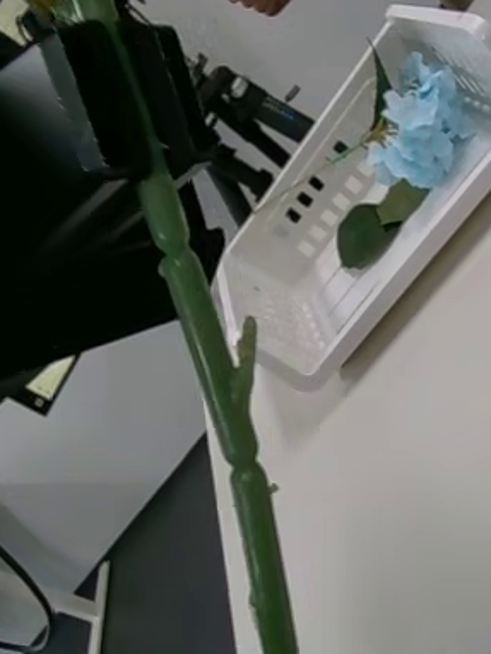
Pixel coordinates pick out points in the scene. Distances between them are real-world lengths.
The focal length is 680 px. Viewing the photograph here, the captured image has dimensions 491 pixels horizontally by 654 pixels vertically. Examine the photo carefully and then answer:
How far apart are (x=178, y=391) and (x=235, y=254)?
2.045 m

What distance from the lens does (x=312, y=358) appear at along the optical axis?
2.385 ft

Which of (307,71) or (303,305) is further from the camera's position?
(307,71)

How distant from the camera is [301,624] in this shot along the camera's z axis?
55.6 cm

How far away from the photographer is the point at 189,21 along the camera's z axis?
2332 mm

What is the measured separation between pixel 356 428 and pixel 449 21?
380 mm

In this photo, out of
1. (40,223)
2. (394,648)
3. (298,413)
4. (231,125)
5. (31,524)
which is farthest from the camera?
(31,524)

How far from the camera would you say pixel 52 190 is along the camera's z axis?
0.414 ft

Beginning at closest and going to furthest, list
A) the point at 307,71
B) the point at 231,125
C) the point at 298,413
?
the point at 298,413, the point at 231,125, the point at 307,71

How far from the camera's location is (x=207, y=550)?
2435 mm

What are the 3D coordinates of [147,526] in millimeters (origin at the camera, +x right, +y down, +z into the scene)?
(-449, 920, 3053)

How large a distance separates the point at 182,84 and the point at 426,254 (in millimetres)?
570

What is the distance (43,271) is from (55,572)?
350.7 centimetres

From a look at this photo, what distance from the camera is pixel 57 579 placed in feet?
10.901

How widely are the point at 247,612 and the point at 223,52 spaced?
6.999 feet

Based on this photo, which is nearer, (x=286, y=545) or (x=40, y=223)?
(x=40, y=223)

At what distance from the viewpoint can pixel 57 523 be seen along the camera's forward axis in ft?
10.307

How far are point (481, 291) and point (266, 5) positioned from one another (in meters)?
0.753

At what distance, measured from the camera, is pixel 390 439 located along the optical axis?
585 millimetres

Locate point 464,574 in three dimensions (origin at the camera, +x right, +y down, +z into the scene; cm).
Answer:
(14.9, 16.9, 43.5)

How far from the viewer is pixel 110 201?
125 mm

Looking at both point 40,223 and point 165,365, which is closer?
point 40,223

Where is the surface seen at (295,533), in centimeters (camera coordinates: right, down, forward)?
(4.8, 20.1, 63.7)
